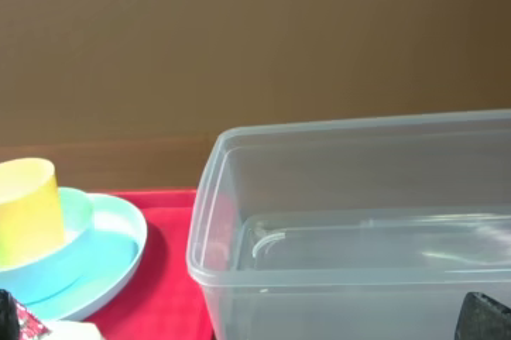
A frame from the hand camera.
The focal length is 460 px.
**How should I move, left or right, to get my gripper in line with the blue plate at pixel <115, 239>?**
My answer: left.

**Sideways, where's the bowl at pixel <35, 280> compared to the fingertips? I need it in centimeters.**
From here, 15.0 centimetres to the left.

**The yellow cup at pixel <7, 196> sideways from the fingers: how far? I need it in centimeters.**
About 17.8 centimetres to the left.

**How far past the fingertips, in the pointing direction, is the blue plate at pixel <115, 239>? I need it in centimeters.**
It's 26.7 centimetres.

